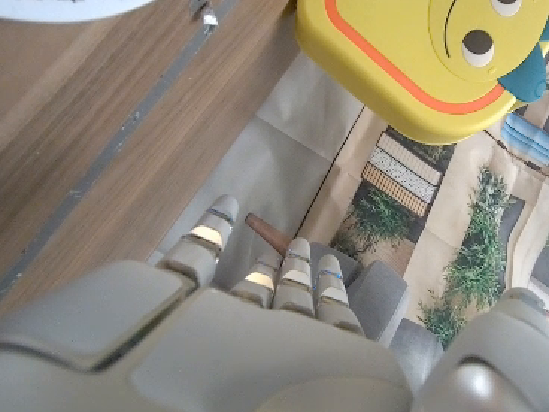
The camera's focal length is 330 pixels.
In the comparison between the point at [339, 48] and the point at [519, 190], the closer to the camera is the point at [339, 48].
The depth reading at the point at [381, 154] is 552 millimetres.
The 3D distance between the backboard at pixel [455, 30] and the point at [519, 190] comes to 395 millimetres.
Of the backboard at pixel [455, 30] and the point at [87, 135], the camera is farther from the backboard at pixel [455, 30].
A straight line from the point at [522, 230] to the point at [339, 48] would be 505 millimetres long.
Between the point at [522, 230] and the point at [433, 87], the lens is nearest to the point at [433, 87].
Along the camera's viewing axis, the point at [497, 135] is 619 millimetres out.
